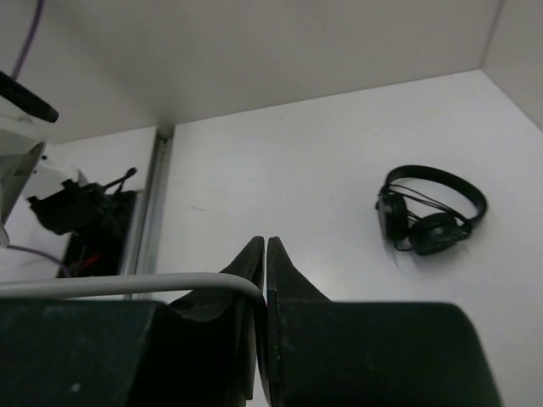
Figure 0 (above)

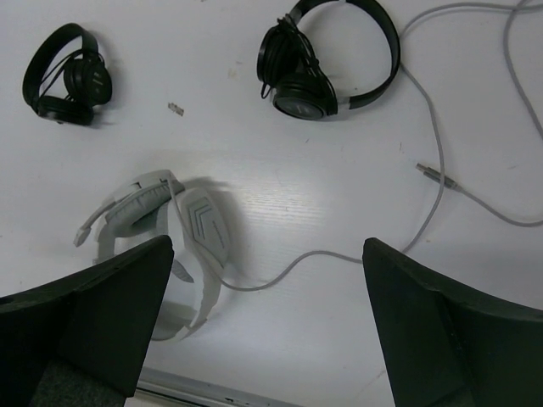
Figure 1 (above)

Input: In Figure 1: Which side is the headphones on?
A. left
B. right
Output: A
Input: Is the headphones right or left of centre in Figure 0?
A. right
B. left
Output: A
